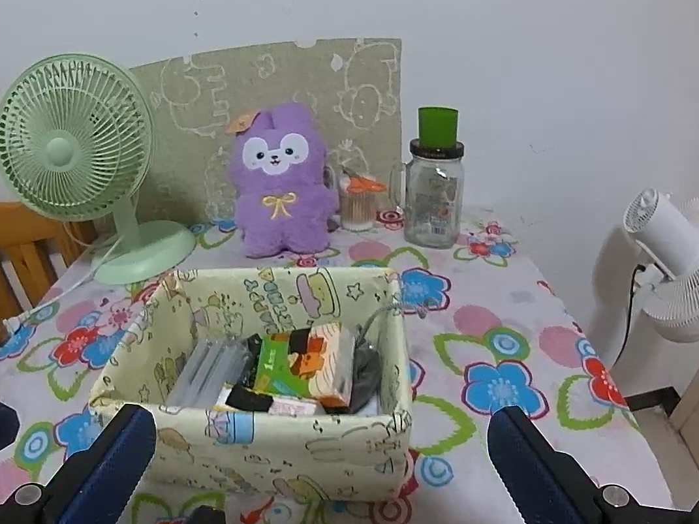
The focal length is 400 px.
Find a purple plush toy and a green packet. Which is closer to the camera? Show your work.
Purple plush toy: at (285, 205), depth ≈ 51.2 cm
Green packet: at (310, 361), depth ≈ 26.5 cm
Depths: 26.5 < 51.2
Closer to the camera: green packet
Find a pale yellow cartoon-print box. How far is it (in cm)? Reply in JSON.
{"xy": [347, 458], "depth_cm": 21.2}
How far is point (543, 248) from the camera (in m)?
0.682
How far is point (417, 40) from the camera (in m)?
0.495
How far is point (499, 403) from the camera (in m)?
0.310
